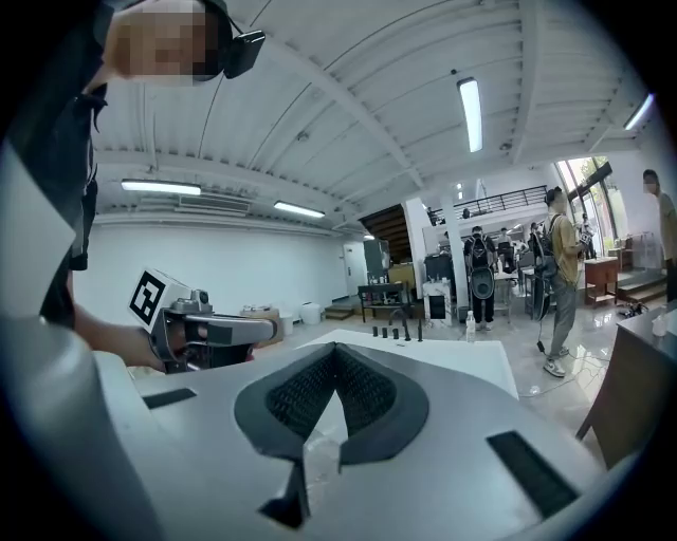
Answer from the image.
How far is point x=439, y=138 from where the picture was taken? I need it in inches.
Around 67.5 inches

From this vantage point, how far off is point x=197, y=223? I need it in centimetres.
Around 264.5 centimetres

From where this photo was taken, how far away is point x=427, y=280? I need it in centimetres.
Around 319.9 centimetres

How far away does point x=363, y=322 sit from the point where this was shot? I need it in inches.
Around 139.0 inches

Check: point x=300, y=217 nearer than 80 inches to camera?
No

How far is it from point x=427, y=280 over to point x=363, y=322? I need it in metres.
Around 1.713 metres

